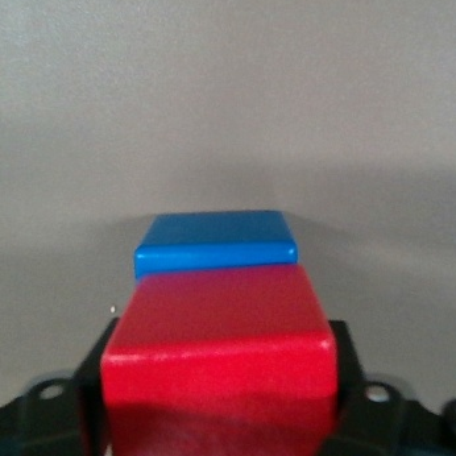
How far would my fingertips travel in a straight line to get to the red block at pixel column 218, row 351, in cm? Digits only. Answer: 5.3
